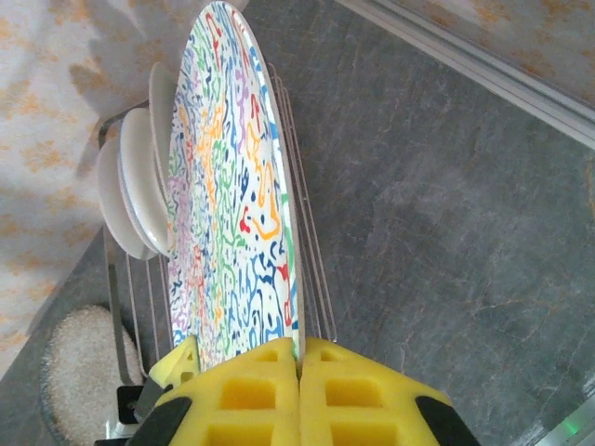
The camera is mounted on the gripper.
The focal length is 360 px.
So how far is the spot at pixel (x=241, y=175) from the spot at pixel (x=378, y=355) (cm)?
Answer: 39.1
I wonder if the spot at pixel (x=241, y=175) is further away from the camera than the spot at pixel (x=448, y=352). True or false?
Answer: false
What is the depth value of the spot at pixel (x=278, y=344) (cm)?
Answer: 8.5
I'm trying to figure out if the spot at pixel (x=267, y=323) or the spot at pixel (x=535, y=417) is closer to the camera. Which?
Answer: spot at pixel (x=267, y=323)
